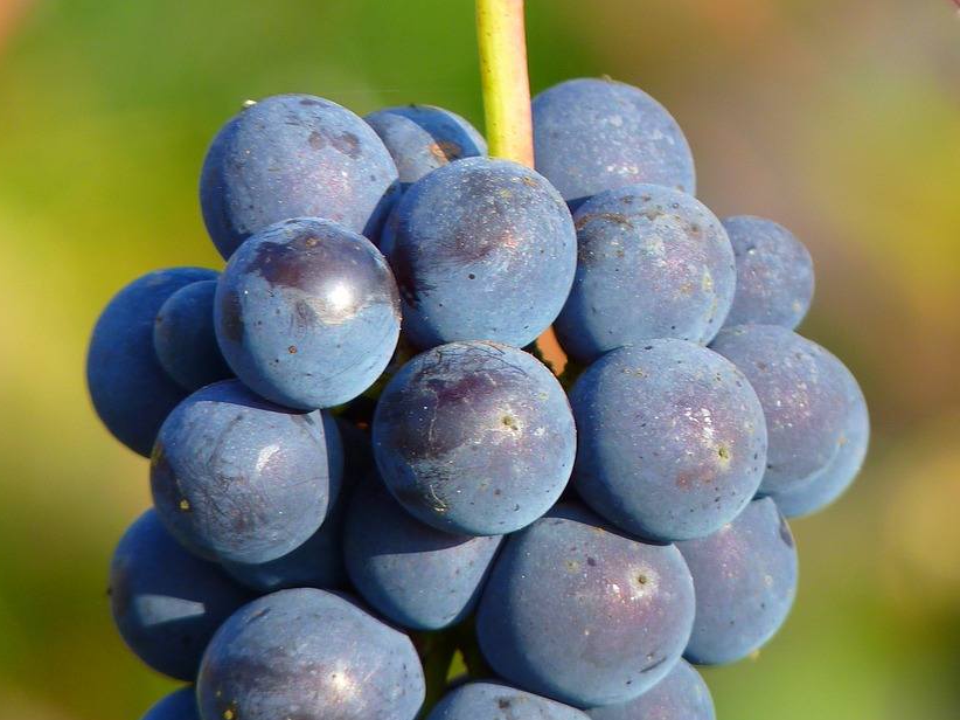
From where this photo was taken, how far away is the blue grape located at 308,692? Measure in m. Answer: 0.122 m
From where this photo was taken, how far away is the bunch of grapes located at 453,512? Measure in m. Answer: 0.119 m
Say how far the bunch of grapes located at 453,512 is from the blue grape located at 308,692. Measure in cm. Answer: 1.8 cm
